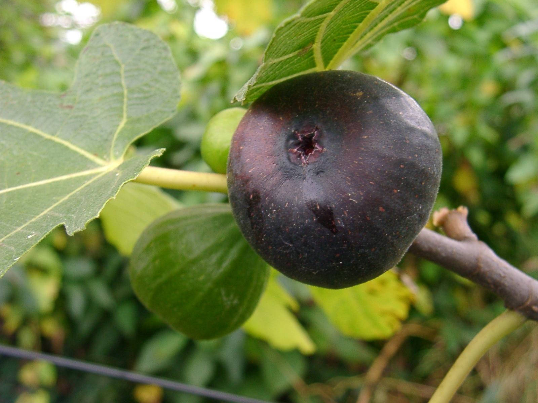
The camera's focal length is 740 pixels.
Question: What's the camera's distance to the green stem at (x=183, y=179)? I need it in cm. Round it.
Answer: Approximately 17 centimetres.

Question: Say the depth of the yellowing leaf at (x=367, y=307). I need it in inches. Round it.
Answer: The camera is 10 inches from the yellowing leaf at (x=367, y=307).

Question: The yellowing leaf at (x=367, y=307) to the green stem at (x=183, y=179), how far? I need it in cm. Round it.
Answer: It's about 10 centimetres.

